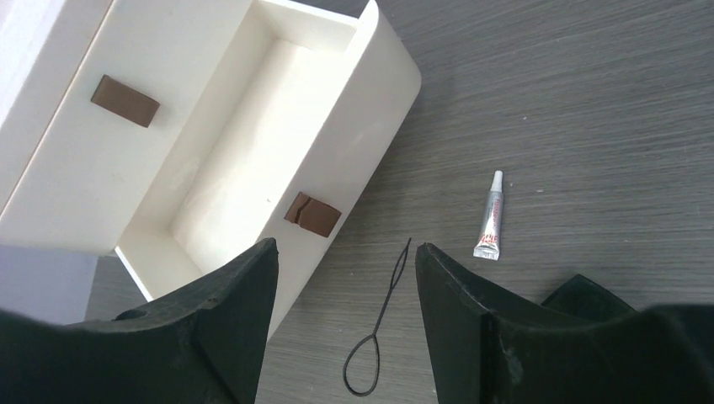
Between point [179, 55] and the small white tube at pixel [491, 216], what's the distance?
Going straight from point [179, 55] to the small white tube at pixel [491, 216] covers 26.3 centimeters.
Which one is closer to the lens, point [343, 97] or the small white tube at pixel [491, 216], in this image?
Measured from the camera, the closer of point [343, 97] and the small white tube at pixel [491, 216] is point [343, 97].
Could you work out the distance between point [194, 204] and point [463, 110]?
The actual distance between point [194, 204] and point [463, 110] is close to 26.8 centimeters.
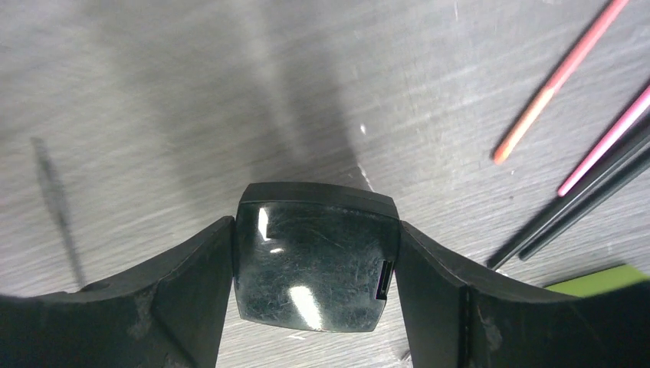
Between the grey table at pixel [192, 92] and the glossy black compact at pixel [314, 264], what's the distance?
Going straight from the grey table at pixel [192, 92] to the glossy black compact at pixel [314, 264] covers 9.4 centimeters.
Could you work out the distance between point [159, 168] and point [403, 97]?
The actual distance between point [159, 168] and point [403, 97] is close to 12.2 centimeters.
